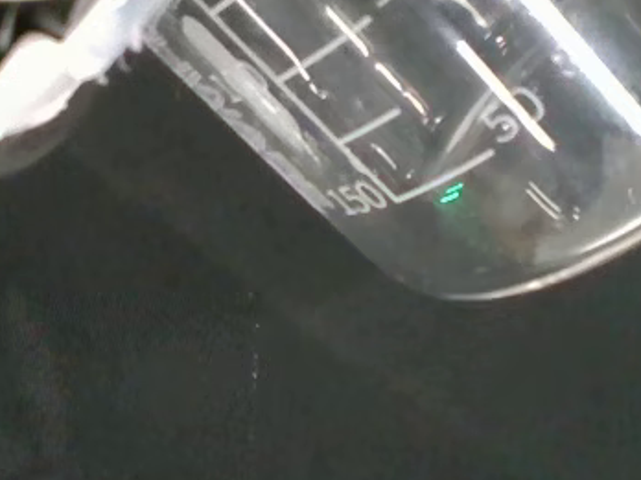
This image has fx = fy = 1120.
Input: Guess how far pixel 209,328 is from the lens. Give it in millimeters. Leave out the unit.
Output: 278
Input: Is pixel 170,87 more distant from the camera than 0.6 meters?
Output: No.
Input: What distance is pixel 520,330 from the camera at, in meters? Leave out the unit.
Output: 0.327
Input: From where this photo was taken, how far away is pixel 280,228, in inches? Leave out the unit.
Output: 11.3
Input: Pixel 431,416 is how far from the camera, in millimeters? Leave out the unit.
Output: 313
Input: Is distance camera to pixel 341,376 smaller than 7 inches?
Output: No.
